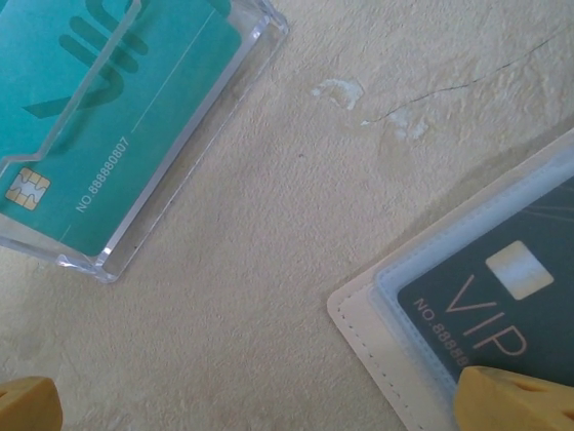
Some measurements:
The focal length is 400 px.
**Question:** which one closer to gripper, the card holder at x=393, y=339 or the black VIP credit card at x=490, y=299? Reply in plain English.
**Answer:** That would be the card holder.

